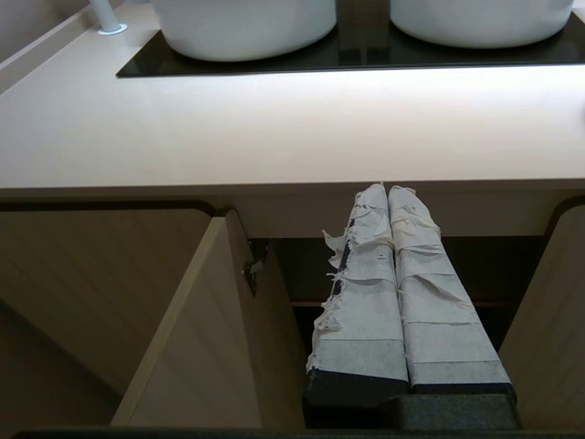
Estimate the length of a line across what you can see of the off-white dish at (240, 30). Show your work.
True size ≈ 27.9 cm
Edge pixels: (162, 30), (329, 30)
Apparent size = 329 − 162 = 167 px
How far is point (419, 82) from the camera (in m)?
0.593
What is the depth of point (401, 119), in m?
0.520
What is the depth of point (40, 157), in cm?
50.4
